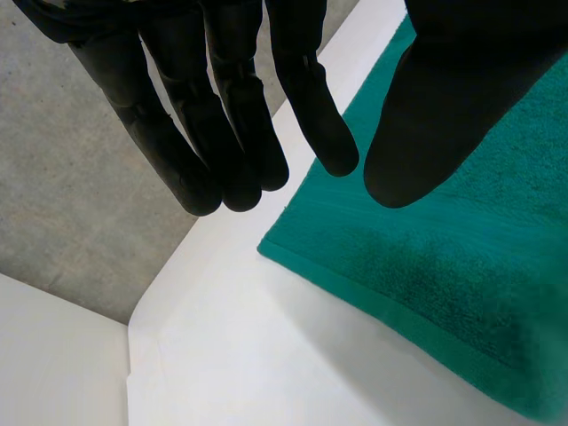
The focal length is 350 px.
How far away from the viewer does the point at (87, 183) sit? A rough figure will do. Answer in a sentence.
Relative to the camera, the point at (87, 183) sits at a depth of 57 cm.

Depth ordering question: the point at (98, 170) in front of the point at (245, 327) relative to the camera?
No

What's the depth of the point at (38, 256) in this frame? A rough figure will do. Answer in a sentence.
The camera sees the point at (38, 256) at a depth of 56 cm.

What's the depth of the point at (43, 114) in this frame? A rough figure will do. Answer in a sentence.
Along the camera's viewing axis, the point at (43, 114) is 51 cm out.

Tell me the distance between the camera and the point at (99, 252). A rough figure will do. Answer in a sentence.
Measured from the camera, the point at (99, 252) is 60 cm away.

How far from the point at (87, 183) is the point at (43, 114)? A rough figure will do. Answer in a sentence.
The vector from the point at (43, 114) to the point at (87, 183) has a length of 12 cm.

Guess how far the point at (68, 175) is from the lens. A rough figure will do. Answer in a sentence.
The depth of the point at (68, 175) is 55 cm.

